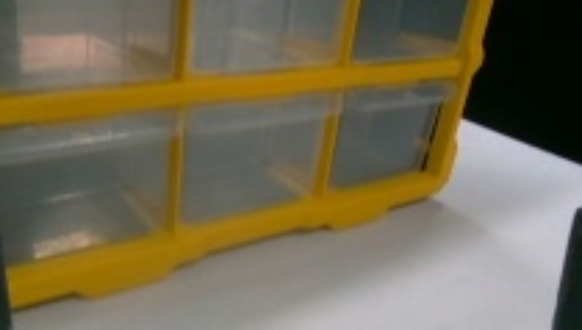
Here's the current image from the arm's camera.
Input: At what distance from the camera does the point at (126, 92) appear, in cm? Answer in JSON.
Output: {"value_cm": 30.3}
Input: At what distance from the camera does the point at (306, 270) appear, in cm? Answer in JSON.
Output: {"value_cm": 39.3}
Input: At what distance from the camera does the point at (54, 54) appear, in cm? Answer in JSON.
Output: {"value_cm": 27.7}
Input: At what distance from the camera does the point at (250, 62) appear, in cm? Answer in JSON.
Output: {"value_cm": 35.7}
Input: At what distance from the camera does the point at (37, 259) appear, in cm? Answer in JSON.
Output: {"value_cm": 31.1}
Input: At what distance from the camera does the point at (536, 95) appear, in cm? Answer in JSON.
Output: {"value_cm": 139.1}
